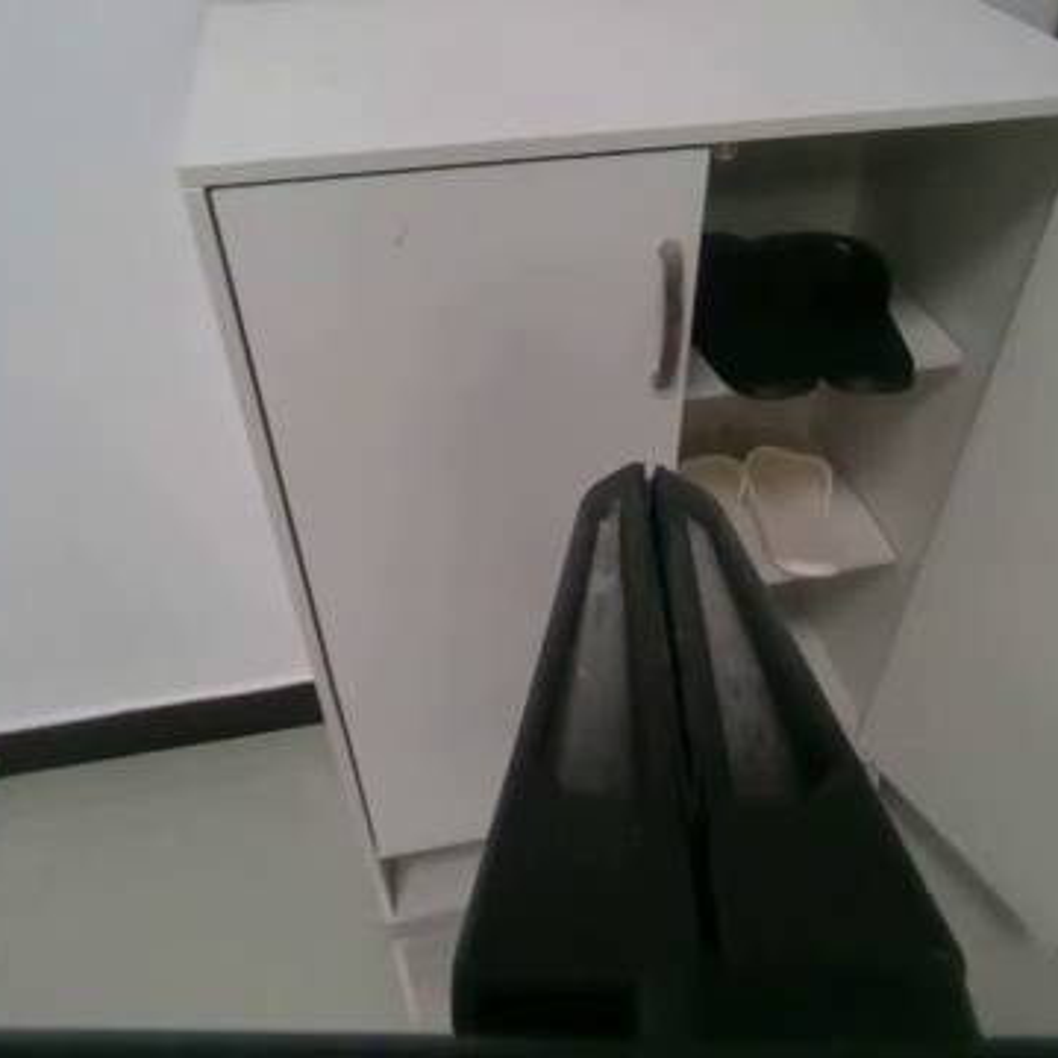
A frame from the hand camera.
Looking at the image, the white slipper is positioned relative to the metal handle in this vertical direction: down.
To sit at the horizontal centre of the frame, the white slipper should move left.
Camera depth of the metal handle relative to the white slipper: closer.
